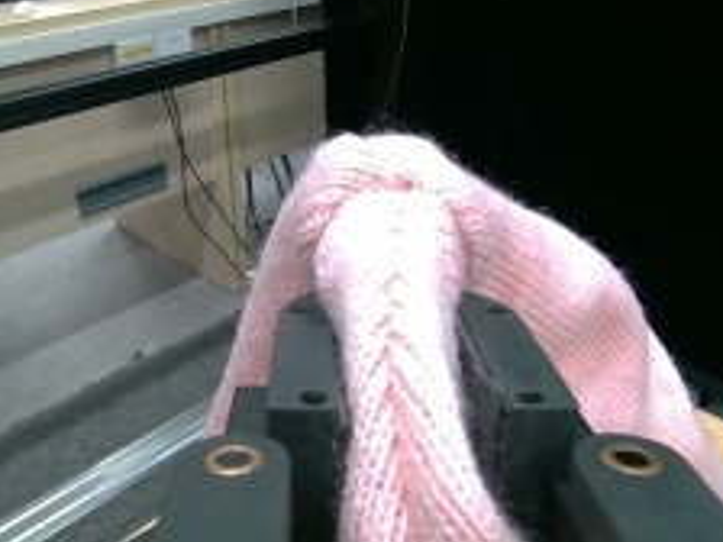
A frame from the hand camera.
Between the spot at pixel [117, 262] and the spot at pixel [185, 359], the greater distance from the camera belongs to the spot at pixel [117, 262].
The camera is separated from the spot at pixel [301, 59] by 1.68 meters.
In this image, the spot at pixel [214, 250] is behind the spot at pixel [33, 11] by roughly 0.56 meters.
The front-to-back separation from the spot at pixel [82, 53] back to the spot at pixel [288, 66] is 0.42 meters.
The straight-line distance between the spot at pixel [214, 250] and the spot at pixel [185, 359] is 0.33 meters.
